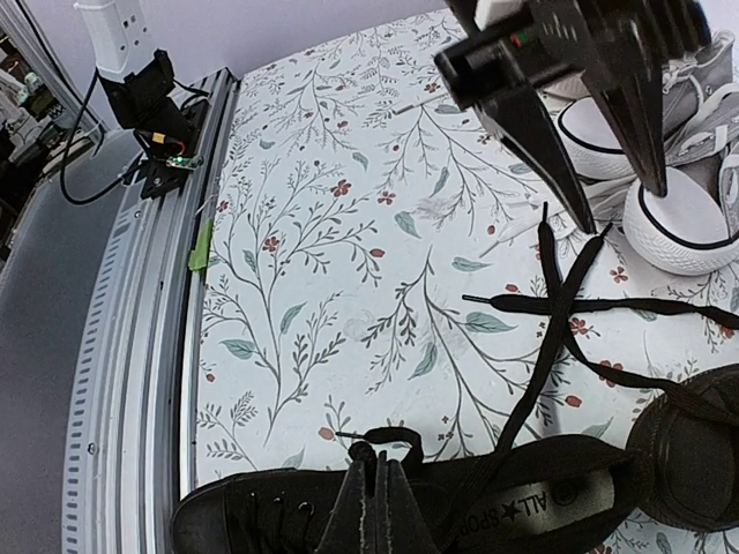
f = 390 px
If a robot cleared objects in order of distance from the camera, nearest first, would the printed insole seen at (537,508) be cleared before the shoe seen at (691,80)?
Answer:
Yes.
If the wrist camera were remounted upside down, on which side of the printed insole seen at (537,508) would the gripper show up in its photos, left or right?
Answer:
Right.
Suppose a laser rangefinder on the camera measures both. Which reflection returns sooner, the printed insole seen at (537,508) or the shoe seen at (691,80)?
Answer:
The printed insole.
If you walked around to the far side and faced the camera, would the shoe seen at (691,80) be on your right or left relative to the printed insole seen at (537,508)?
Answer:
Left.
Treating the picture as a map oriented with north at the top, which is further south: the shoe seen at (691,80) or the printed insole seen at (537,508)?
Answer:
The printed insole.
